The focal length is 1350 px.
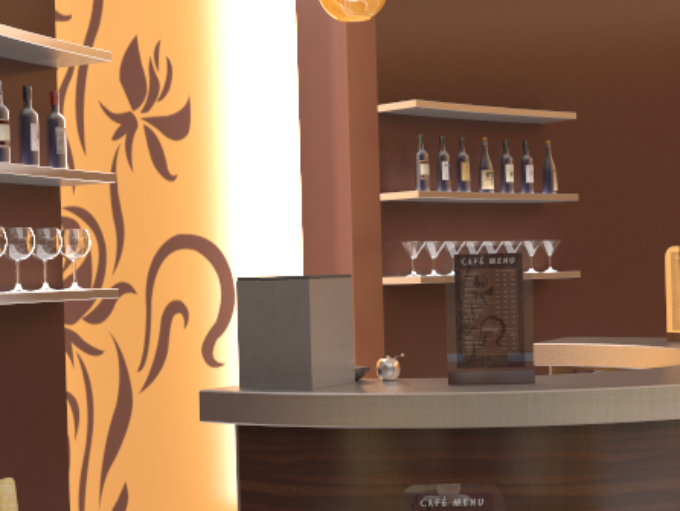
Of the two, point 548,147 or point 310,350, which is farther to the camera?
point 548,147

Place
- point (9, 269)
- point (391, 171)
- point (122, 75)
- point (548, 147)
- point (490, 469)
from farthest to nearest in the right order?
point (548, 147), point (391, 171), point (122, 75), point (9, 269), point (490, 469)

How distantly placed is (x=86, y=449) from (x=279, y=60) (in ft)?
8.16

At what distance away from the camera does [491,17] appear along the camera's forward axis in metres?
7.47

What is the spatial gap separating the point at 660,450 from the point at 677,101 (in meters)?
4.70

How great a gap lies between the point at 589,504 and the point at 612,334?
4.18m

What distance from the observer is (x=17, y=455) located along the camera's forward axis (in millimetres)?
4752

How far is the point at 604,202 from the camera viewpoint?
7.97 meters

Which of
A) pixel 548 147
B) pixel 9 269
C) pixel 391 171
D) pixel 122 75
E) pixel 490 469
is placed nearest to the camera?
pixel 490 469

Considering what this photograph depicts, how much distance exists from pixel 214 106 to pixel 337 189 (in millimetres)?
1213

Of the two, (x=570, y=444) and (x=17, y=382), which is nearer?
(x=570, y=444)

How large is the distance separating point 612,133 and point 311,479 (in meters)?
4.58

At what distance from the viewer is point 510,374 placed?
13.4 feet

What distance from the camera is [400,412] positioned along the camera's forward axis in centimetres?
384

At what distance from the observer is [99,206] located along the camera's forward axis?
20.6ft

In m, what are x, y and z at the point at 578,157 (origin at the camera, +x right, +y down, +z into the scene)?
(1.36, -0.56, 7.86)

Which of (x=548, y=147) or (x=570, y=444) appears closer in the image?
(x=570, y=444)

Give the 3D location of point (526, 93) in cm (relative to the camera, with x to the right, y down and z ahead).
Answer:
(104, -90, 763)

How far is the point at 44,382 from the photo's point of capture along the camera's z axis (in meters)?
4.92

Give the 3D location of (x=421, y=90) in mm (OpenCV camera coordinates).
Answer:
(421, -855, 7088)

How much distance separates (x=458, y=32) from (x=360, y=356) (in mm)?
1818

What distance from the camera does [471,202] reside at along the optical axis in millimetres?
7309

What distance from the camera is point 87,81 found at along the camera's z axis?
6.25m
